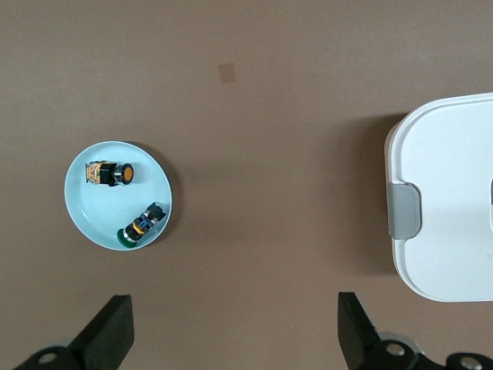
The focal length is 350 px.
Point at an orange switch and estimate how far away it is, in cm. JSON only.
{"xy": [111, 173], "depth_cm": 54.8}
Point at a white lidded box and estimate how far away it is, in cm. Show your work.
Pixel: (472, 191)
Edge pixels: (464, 96), (464, 301)
Span in the image = 301 - 96 = 205 px
Real span ≈ 23.4 cm
Depth = focal length * real span / span in the image = 350 * 23.4 / 205 = 40.0 cm
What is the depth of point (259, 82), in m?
0.532
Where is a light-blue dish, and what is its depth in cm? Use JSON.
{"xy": [82, 209], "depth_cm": 59.1}
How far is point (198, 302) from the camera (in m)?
0.604
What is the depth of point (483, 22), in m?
0.487
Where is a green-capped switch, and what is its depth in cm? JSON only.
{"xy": [142, 225], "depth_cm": 55.1}
